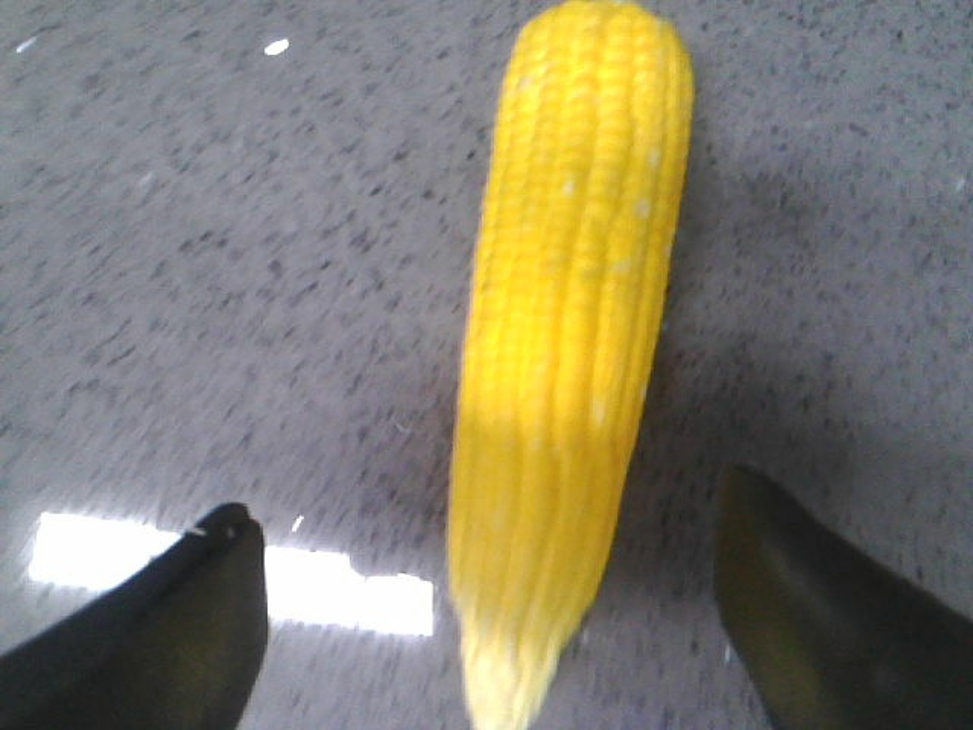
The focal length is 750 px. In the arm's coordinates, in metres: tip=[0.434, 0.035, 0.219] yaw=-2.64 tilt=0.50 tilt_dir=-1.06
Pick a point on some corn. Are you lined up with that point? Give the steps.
Corn: pixel (583, 196)
Spot straight below the gripper: (499, 520)
Gap right in the image ≈ 0.021 m
Gap up in the image ≈ 0.076 m
Image right, in the arm's axes = (cos(yaw), sin(yaw)) = (cos(-2.64), sin(-2.64)) = (-0.877, -0.481)
Image up, in the arm's axes = (-sin(yaw), cos(yaw)) = (0.481, -0.877)
Move = gap right · image right + gap up · image up = 0.021 · (-0.877, -0.481) + 0.076 · (0.481, -0.877) = (0.018, -0.077) m
New position = tip + move = (0.434, 0.035) + (0.018, -0.077) = (0.452, -0.042) m
Distance to move = √(0.018² + (-0.077)²) = 0.079 m
Lined up (within 0.02 m)? 0.079 ≥ 0.02, so no
